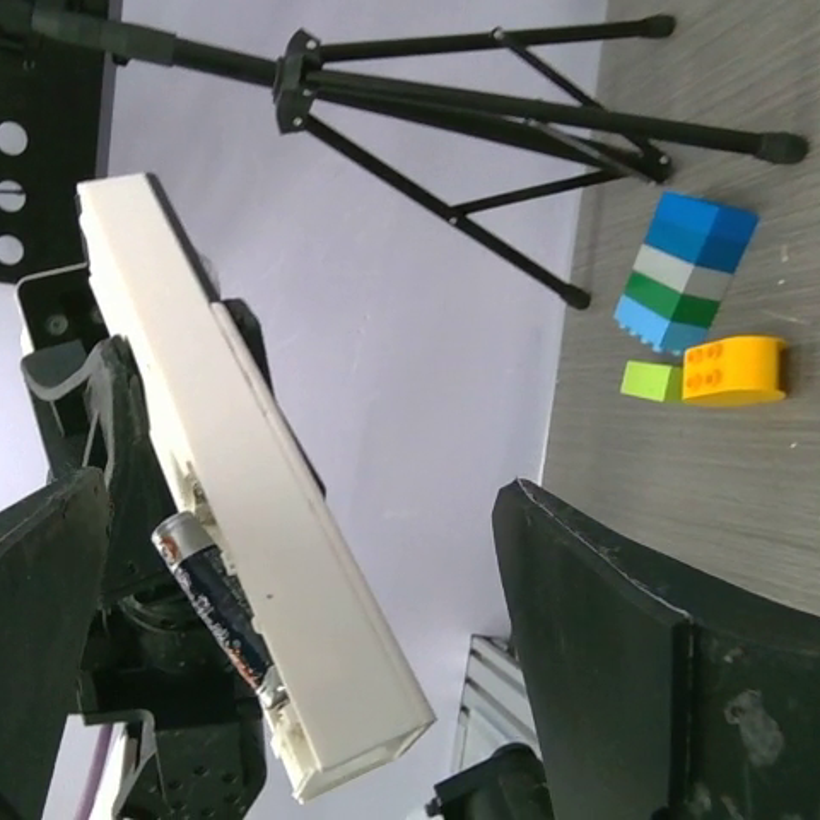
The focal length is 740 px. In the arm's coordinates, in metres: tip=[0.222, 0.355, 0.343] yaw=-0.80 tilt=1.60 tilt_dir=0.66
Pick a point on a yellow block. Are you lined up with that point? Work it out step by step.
Yellow block: pixel (730, 366)
Spot straight below the gripper: (300, 495)
Offset right in the picture ≈ -0.097 m, after correcting for the viewing angle (in raw pixels, the point is right of the landing spot)
Offset up in the picture ≈ 0.230 m
Picture right, in the arm's axes = (cos(yaw), sin(yaw)) = (cos(-0.80), sin(-0.80)) = (0.697, -0.717)
Picture up, in the arm's axes = (-sin(yaw), cos(yaw)) = (0.717, 0.697)
Move = offset right * picture right + offset up * picture up = -0.097 * (0.697, -0.717) + 0.230 * (0.717, 0.697) = (0.097, 0.230) m
Target = tip + move = (0.222, 0.355) + (0.097, 0.230) = (0.319, 0.585) m
Distance to move = sqrt(0.097^2 + 0.230^2) = 0.250 m
Lined up (within 0.02 m)? 0.250 >= 0.02, so no
